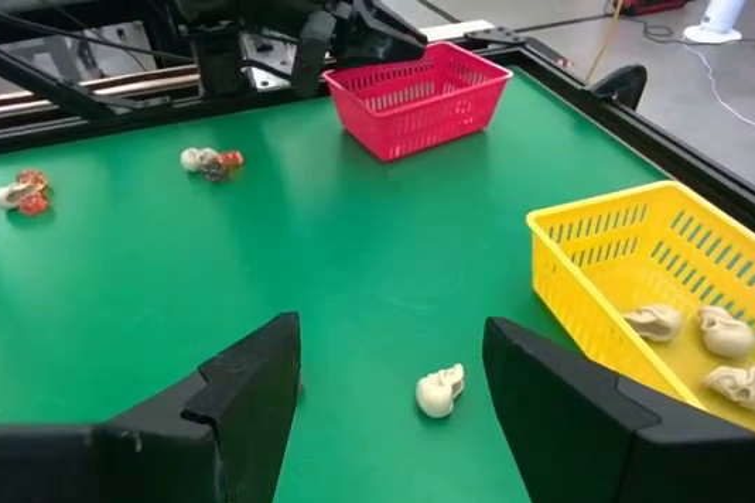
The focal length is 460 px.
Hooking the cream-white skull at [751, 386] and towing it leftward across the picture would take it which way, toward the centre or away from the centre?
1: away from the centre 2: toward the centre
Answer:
2
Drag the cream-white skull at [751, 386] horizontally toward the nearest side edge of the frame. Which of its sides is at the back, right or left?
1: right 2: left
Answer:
2
